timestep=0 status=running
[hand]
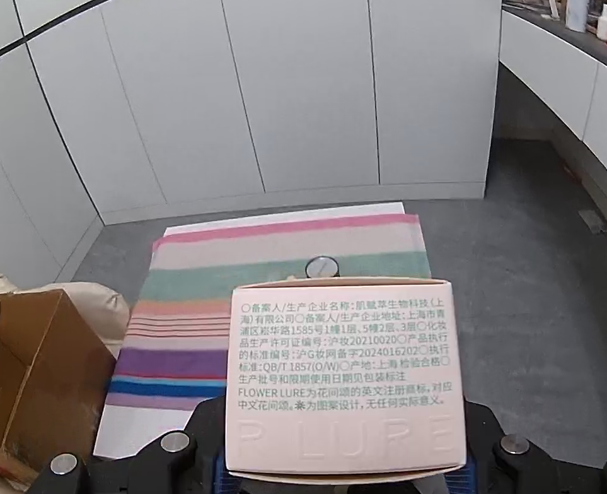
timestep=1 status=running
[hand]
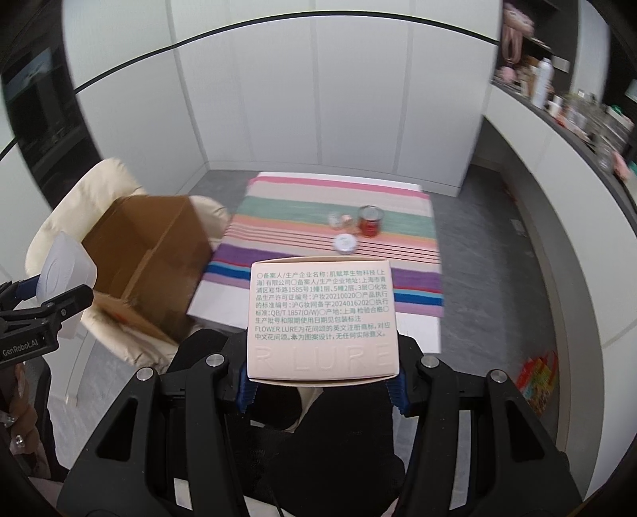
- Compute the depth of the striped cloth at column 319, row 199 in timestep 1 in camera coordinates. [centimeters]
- 70.8 centimeters
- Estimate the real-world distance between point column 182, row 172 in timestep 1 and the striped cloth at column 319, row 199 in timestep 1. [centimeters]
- 124.9 centimeters
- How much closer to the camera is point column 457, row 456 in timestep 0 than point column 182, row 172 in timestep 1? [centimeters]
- 136.8 centimeters
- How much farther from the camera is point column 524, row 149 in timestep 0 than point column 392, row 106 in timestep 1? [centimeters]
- 67.4 centimeters
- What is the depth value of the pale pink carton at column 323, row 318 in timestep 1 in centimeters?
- 7.9 centimeters
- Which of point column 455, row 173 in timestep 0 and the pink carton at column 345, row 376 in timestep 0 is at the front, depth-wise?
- the pink carton at column 345, row 376 in timestep 0
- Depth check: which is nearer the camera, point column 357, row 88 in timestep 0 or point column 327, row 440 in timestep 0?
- point column 327, row 440 in timestep 0
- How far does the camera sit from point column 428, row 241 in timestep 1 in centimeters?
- 59.6 centimeters
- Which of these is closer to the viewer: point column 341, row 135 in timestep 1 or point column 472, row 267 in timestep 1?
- point column 472, row 267 in timestep 1
